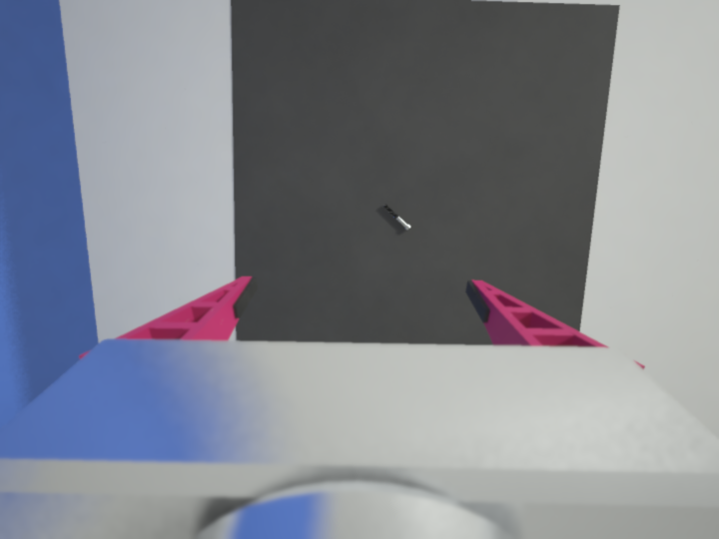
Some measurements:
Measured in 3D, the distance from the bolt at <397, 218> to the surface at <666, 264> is 24.7 centimetres.
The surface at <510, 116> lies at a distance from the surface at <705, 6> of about 17.7 centimetres.
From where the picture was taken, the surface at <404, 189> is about 28.6 centimetres away.
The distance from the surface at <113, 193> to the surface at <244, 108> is 13.9 centimetres.
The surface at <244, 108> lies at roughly 27.9 centimetres from the camera.
